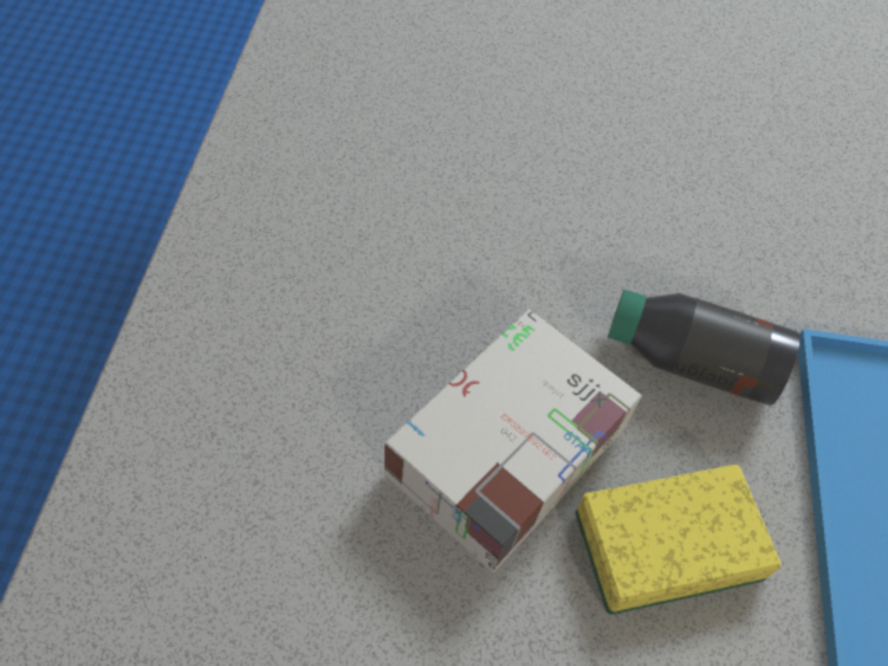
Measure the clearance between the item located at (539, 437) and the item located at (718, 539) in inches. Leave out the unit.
0.4

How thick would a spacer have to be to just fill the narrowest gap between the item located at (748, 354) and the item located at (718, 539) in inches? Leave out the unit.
1.8

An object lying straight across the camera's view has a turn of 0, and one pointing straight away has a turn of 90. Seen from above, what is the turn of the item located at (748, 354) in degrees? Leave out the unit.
20

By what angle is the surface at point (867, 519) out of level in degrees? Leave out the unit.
0

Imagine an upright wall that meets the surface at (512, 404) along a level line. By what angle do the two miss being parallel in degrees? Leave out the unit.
90

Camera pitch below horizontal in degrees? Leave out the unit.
57

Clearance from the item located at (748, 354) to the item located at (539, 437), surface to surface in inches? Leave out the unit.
1.2

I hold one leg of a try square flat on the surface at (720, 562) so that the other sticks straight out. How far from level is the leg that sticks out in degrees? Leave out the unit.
90

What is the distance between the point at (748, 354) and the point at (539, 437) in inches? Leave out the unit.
5.1

